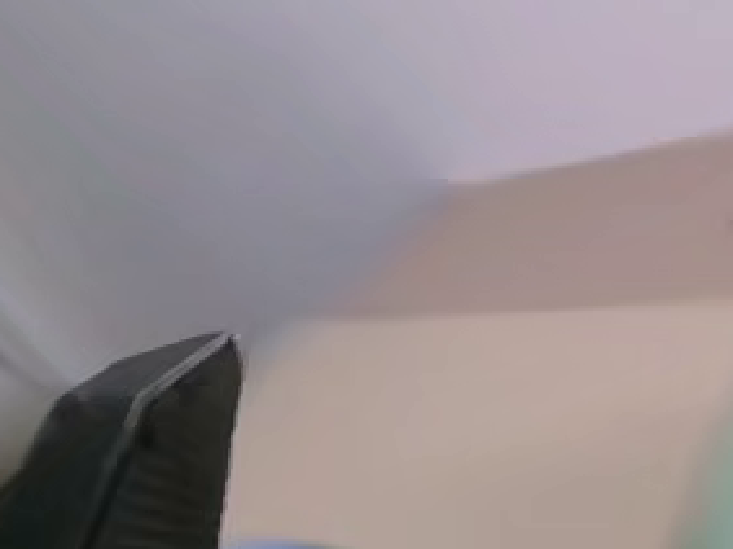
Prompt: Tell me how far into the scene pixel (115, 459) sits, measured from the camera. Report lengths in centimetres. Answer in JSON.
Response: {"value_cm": 7.1}

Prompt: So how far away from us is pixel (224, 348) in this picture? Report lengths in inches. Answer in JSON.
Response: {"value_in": 3.9}

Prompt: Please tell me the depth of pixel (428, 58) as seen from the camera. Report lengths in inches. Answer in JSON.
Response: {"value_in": 33.4}

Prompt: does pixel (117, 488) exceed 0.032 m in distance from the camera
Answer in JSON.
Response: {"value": true}

